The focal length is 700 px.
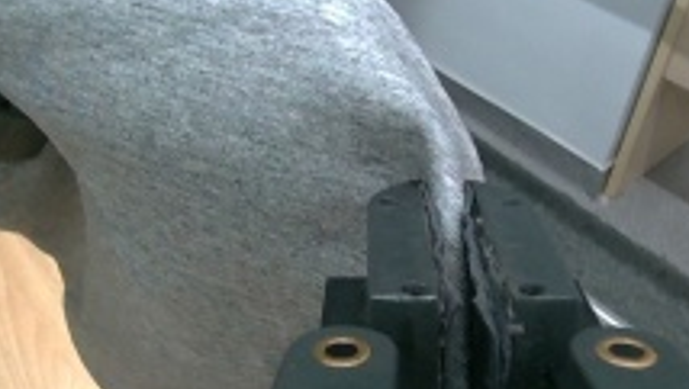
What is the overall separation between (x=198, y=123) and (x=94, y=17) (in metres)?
0.026

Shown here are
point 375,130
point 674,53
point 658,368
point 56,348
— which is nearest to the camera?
point 658,368

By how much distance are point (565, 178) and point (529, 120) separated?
158mm

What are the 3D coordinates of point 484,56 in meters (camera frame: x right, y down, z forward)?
(0.330, -0.324, 1.622)

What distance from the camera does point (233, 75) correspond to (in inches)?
4.31

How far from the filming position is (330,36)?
0.345 feet

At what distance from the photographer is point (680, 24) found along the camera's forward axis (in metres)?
1.250

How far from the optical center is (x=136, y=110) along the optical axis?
0.401ft

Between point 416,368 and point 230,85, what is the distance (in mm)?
56

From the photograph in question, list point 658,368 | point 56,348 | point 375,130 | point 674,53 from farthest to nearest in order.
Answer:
1. point 674,53
2. point 56,348
3. point 375,130
4. point 658,368

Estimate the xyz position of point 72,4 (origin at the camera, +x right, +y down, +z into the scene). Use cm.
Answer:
(-4.6, -3.2, 12.1)

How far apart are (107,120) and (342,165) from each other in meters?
0.047

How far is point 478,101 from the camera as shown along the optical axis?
5.558 feet

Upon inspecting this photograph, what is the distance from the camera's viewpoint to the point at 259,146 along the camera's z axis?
111mm

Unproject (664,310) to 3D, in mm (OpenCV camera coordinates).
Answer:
(608, 220, 1289)

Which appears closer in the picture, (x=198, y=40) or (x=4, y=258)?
(x=198, y=40)

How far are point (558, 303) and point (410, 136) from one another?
1.60 inches

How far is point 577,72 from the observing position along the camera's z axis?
1.437 meters

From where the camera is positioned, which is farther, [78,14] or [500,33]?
[500,33]

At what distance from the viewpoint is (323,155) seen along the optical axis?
108 mm

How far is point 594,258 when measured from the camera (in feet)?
4.554

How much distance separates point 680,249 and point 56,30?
58.80 inches

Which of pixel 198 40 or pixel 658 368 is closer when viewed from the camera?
pixel 658 368
